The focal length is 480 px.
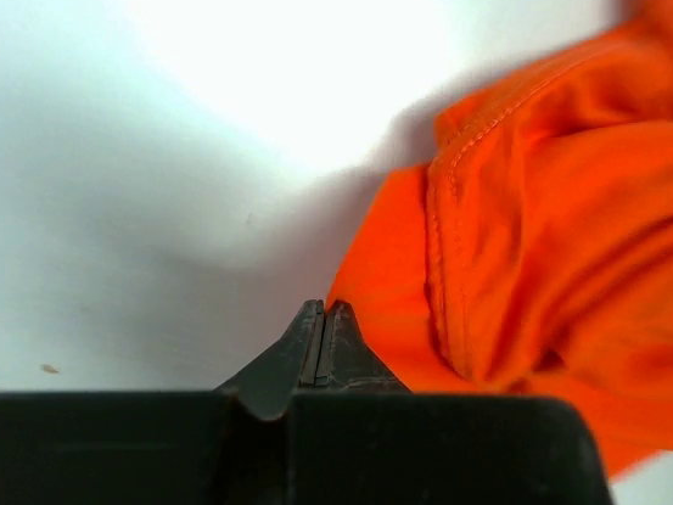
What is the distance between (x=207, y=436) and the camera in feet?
0.12

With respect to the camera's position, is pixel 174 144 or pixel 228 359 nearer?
pixel 174 144

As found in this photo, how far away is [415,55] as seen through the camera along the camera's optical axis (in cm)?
19.0

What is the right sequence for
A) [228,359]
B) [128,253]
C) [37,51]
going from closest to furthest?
[37,51], [128,253], [228,359]

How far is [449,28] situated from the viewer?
0.19 m

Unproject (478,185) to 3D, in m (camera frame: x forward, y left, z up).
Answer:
(0.182, -0.055, 0.026)

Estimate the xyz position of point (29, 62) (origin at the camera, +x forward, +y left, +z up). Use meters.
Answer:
(0.163, 0.104, 0.064)

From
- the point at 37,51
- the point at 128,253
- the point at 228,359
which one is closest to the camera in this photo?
the point at 37,51

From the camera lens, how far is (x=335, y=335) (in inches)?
4.38

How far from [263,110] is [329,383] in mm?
130

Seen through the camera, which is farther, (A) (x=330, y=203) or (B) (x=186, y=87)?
(A) (x=330, y=203)

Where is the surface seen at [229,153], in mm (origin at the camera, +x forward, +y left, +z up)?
(185, 41, 38)

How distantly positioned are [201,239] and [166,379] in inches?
2.52

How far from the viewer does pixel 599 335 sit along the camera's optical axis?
19.6cm

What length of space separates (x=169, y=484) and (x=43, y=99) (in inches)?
6.94

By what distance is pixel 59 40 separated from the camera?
16.3 centimetres

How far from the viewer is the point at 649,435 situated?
21.9 centimetres

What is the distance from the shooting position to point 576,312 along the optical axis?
199 mm

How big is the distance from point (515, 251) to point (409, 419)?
0.550 ft

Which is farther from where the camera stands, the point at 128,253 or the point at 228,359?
the point at 228,359

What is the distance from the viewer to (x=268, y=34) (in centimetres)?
17.7

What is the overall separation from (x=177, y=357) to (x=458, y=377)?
0.391 ft

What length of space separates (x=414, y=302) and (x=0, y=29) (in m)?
0.17
